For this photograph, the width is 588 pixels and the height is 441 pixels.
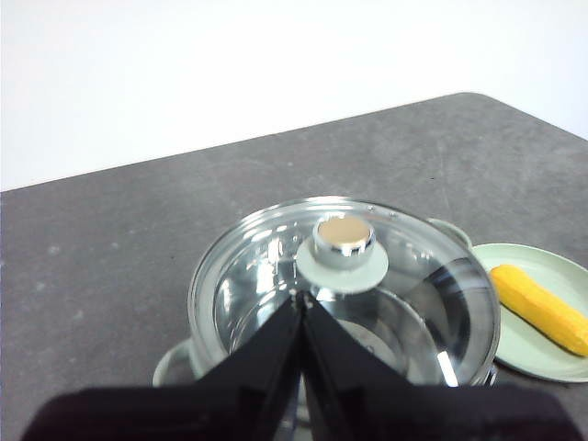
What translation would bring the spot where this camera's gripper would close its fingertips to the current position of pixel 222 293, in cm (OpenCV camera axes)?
(-6.7, 3.5, 22.3)

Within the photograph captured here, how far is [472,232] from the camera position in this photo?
23.36 inches

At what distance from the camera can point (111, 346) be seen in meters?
0.449

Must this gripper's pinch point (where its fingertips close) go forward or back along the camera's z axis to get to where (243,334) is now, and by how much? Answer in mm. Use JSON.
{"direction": "forward", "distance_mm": 211}

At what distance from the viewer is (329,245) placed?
0.940ft

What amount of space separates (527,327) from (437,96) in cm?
66.7

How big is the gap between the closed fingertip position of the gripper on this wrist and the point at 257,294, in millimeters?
260

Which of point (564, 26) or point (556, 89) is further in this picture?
point (556, 89)

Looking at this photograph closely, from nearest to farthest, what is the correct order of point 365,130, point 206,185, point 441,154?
point 206,185 → point 441,154 → point 365,130

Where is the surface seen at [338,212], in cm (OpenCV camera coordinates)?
(3.8, -0.8, 41.8)

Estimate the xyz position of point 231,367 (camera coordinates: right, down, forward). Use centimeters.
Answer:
(-1.4, 3.0, 8.5)

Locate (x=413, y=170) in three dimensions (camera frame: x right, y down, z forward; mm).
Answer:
(197, -88, 728)

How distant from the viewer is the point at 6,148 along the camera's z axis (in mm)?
656

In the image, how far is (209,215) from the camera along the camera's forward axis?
24.91 inches

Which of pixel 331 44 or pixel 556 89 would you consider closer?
pixel 331 44

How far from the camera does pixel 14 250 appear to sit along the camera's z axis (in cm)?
57.3

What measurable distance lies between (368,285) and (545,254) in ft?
1.230

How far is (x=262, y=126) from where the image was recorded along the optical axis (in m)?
0.830

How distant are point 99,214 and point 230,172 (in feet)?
0.714

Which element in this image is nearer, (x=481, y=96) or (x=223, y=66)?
(x=223, y=66)

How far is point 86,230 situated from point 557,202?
709mm

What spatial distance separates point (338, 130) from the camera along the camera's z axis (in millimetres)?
854

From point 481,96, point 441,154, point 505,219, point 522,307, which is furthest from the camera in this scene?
point 481,96

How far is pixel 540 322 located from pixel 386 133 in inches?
19.22

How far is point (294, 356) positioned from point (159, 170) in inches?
27.06

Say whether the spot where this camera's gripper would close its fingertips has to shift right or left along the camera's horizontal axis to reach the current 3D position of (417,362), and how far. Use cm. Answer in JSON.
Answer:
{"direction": "right", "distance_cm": 10.4}

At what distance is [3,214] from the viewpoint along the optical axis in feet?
2.093
